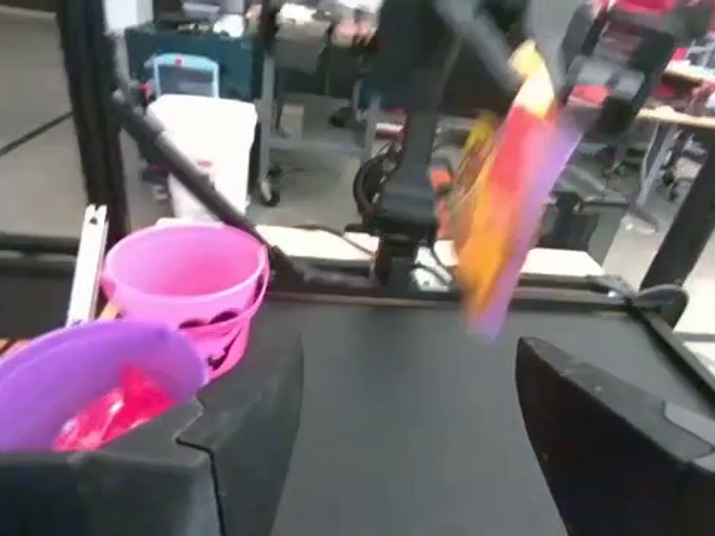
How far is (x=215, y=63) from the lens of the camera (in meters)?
2.27

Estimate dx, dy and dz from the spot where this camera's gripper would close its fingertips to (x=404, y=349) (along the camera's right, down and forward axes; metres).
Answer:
(0.043, 0.077, 0.464)

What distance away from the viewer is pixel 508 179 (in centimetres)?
13.8

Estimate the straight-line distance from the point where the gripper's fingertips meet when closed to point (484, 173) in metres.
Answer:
0.07

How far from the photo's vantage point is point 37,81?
3.95 meters

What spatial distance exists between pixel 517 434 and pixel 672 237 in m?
1.74

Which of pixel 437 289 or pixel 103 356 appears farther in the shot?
pixel 437 289

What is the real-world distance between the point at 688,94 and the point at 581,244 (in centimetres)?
197.0

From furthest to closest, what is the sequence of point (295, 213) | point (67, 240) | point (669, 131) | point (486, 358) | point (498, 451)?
point (669, 131) > point (295, 213) > point (67, 240) > point (486, 358) > point (498, 451)

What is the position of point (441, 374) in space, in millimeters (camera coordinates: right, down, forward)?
(95, 120, 543)

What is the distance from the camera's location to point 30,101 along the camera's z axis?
353.7 centimetres

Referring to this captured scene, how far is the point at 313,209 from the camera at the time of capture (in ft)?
9.17

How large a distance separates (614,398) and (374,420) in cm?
42.4

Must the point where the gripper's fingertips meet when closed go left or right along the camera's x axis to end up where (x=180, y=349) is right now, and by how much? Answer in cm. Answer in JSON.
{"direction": "left", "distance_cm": 15.0}

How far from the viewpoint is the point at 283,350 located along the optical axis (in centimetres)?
9.6

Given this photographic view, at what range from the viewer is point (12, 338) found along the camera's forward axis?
50.6 centimetres

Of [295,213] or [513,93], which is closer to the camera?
[513,93]

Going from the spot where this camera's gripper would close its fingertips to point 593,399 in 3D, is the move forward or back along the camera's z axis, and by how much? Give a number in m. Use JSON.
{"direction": "back", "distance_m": 0.037}

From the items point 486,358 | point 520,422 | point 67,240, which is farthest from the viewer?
point 67,240

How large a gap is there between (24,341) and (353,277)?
1.260ft

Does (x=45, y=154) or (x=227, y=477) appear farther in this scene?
(x=45, y=154)

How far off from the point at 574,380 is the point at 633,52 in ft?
0.68

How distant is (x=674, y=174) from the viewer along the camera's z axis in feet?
11.92

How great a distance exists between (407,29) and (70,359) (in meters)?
0.34

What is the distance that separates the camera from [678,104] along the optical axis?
129.54 inches

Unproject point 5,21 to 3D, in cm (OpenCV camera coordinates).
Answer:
(-356.9, -249.8, 494.0)

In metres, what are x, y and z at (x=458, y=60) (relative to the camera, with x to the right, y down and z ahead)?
(0.036, -0.074, 0.170)
